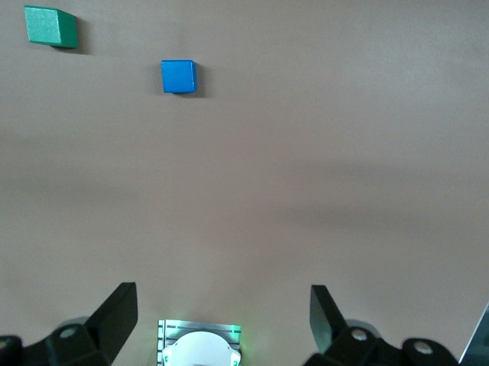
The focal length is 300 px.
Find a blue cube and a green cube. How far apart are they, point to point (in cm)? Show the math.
Blue cube: pixel (179, 72), depth ≈ 46.6 cm
Green cube: pixel (51, 27), depth ≈ 44.0 cm
Gap in the image plane ≈ 19.6 cm
Depth gap = 46.6 - 44.0 = 2.6 cm
Distance = √(gap in the image plane² + depth gap²) = √(19.6² + 2.6²) = 19.8 cm
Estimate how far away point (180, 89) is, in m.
0.475
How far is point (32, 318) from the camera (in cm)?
67.4
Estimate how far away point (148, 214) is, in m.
0.599
